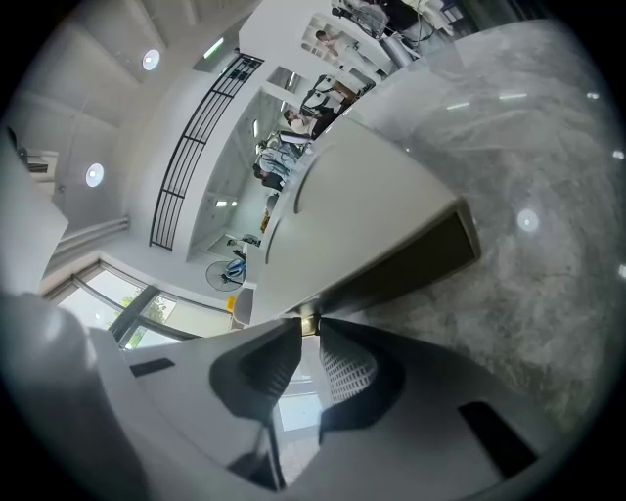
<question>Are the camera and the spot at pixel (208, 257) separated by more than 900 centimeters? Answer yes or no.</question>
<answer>No</answer>
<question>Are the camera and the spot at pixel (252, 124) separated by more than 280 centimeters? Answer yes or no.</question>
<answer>Yes</answer>
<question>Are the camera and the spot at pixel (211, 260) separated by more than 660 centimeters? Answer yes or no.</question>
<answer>No</answer>
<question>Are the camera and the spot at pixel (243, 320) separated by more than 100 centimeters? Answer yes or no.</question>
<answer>No</answer>
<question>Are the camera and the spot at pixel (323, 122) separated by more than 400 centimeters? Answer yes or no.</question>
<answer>No</answer>
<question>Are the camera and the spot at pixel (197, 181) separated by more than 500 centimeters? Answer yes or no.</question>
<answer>No</answer>
